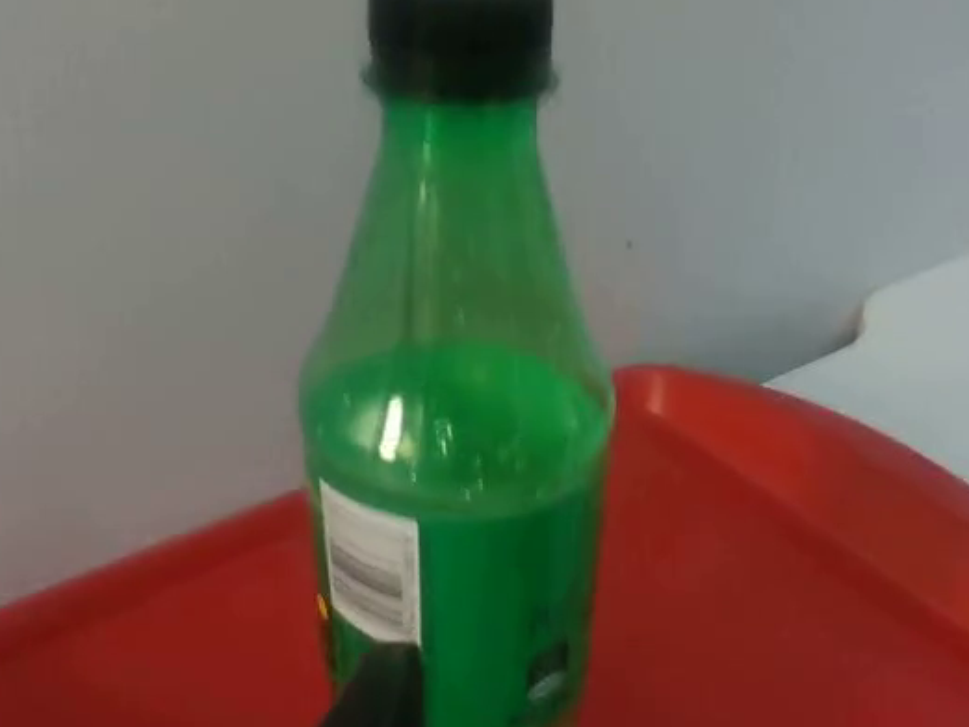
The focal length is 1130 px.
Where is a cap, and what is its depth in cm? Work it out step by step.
Position in the image: (461, 23)
Edges: (369, 24), (549, 28)
Apparent size = sqrt((549 - 369)^2 + (28 - 24)^2) = 180 px
Physical size: about 2.8 cm
Distance from the camera = focal length * physical size / apparent size = 1130 * 2.8 / 180 = 17.6 cm
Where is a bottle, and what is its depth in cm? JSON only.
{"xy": [457, 390], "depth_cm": 20.2}
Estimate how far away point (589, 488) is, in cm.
22.2
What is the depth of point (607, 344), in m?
0.504
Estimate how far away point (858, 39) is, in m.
0.495
